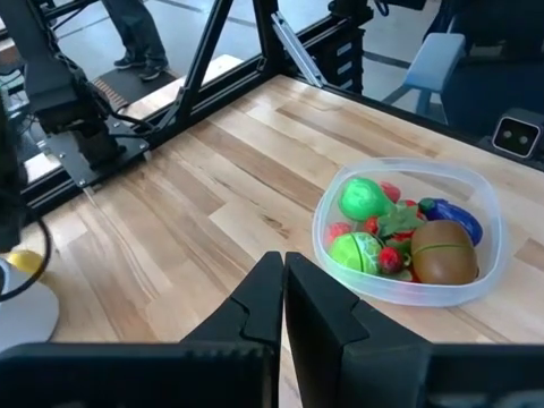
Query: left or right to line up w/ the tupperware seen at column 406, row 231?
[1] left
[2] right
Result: [2]
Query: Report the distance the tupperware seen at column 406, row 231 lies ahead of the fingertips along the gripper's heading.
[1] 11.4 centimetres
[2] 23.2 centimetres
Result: [2]
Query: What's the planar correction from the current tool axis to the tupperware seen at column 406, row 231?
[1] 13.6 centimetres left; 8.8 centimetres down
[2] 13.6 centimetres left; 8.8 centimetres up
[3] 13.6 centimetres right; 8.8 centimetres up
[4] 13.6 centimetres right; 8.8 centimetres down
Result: [4]
